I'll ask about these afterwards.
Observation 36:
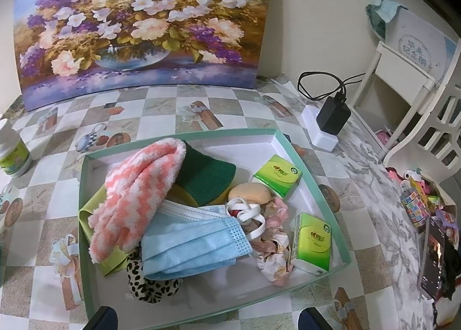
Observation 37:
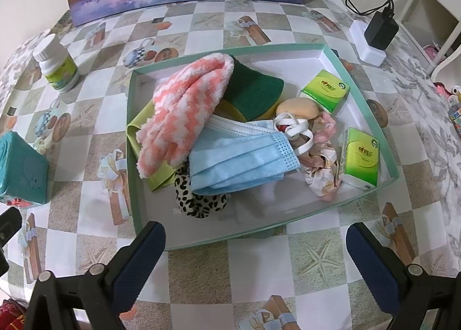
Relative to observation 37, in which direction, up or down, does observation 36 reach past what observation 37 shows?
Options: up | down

up

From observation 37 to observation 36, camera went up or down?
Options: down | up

up

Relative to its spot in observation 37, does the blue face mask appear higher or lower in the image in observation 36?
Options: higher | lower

lower

